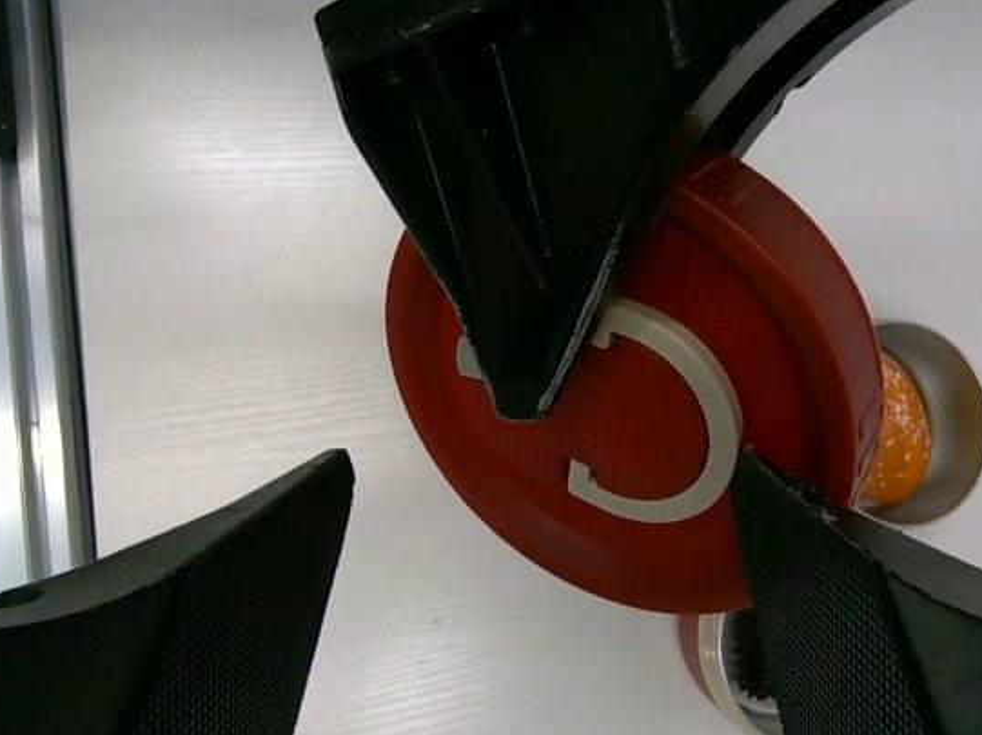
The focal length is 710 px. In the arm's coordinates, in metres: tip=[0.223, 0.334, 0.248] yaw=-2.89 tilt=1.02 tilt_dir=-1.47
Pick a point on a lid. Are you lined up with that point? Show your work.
Lid: pixel (699, 525)
Where the gripper would land if lowered straight down: (509, 463)
Gap right in the picture ~ 0.037 m
Gap up in the picture ~ -0.014 m
Picture right, in the arm's axes = (cos(yaw), sin(yaw)) = (cos(-2.89), sin(-2.89)) = (-0.969, -0.249)
Picture up, in the arm's axes = (-sin(yaw), cos(yaw)) = (0.249, -0.969)
Move = gap right * picture right + gap up * picture up = 0.037 * (-0.969, -0.249) + (-0.014) * (0.249, -0.969) = (-0.039, 0.004) m
Target = tip + move = (0.223, 0.334) + (-0.039, 0.004) = (0.184, 0.338) m
Distance to move = sqrt((-0.039)**2 + 0.004**2) = 0.039 m
Lined up (within 0.02 m)? 0.039 >= 0.02, so no
